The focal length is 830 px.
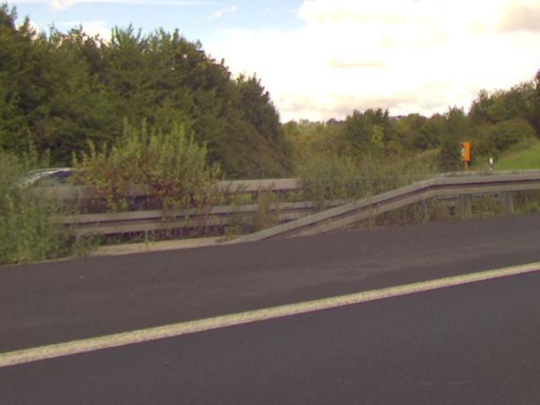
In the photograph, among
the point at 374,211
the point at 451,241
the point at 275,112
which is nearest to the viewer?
the point at 451,241

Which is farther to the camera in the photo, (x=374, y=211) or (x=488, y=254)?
(x=374, y=211)

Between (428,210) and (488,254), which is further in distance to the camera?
(428,210)

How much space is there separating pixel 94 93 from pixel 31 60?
172 inches

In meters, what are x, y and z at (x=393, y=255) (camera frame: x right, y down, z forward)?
(1.43, 0.59, 9.69)

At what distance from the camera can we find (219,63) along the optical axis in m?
68.0

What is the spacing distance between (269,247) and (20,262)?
117 inches

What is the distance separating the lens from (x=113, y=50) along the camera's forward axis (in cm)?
5963

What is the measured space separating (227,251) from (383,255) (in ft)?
6.07

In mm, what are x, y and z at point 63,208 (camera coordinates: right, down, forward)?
(-3027, 67, 12210)

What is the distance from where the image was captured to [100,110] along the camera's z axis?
5101cm

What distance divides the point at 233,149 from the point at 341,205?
5280 cm

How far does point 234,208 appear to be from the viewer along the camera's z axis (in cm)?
1401

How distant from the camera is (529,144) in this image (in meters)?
70.0

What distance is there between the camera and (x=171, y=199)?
1323 cm

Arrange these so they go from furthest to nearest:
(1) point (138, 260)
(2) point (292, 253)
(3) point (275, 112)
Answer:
(3) point (275, 112) > (2) point (292, 253) > (1) point (138, 260)

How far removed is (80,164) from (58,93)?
38553 mm

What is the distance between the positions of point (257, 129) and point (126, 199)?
191ft

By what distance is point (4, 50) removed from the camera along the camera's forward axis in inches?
1888

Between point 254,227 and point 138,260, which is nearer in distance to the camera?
point 138,260

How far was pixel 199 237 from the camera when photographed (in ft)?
39.2

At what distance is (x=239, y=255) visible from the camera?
9.71 metres

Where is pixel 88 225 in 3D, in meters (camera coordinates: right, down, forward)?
(-2.71, 0.32, 12.38)
